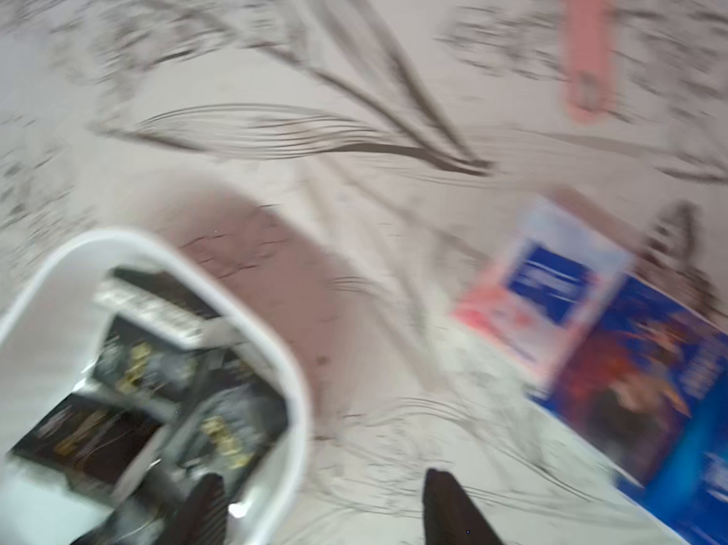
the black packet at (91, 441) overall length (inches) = 2.4
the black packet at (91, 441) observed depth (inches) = 8.9
